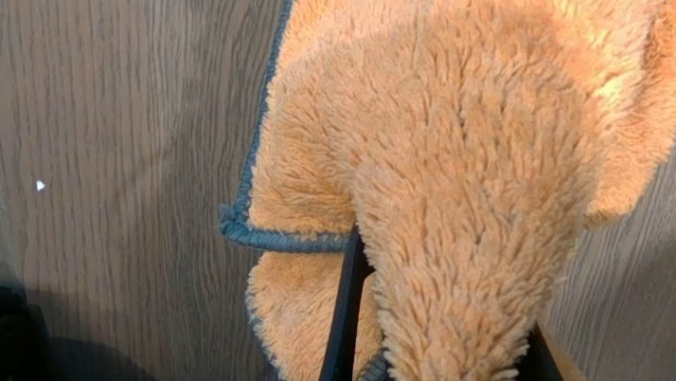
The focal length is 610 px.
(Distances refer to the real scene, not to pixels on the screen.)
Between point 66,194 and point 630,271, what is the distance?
464 millimetres

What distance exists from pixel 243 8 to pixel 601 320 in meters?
0.384

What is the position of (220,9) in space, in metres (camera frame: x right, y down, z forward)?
(-0.083, -0.127, 0.443)

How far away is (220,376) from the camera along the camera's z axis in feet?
1.789

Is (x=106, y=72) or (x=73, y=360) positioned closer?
(x=106, y=72)

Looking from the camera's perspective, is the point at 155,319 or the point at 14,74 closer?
the point at 14,74

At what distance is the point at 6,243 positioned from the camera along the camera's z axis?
0.518 m

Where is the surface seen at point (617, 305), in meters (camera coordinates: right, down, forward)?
(0.238, 0.097, 0.500)

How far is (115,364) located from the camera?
0.551 m

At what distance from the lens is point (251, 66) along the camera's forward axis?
1.489ft

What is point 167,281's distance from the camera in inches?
20.38

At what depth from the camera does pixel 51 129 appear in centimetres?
48.1

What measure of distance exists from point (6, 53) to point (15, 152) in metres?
0.075

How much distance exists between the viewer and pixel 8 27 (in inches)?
18.02

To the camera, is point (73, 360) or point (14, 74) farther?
point (73, 360)

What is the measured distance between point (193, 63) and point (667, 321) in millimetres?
444

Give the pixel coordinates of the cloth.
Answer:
(482,135)

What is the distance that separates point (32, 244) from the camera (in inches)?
20.32
